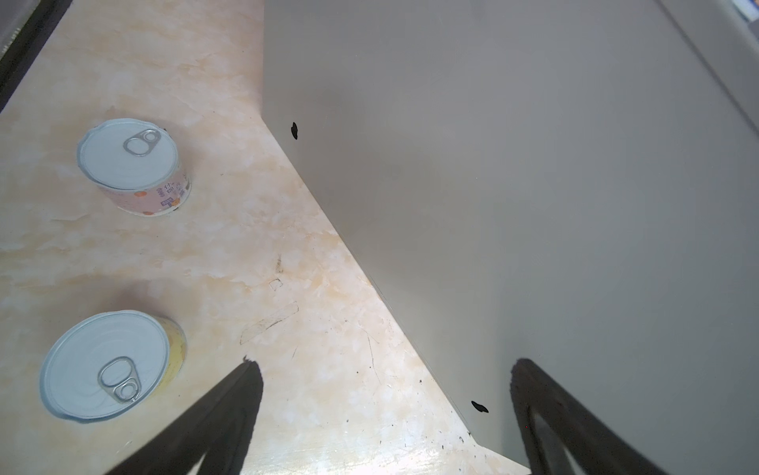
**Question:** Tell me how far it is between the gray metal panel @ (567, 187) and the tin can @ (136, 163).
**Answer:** about 13.9 in

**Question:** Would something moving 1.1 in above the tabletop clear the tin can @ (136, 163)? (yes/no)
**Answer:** no

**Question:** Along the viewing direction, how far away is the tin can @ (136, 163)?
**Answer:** about 10.0 in

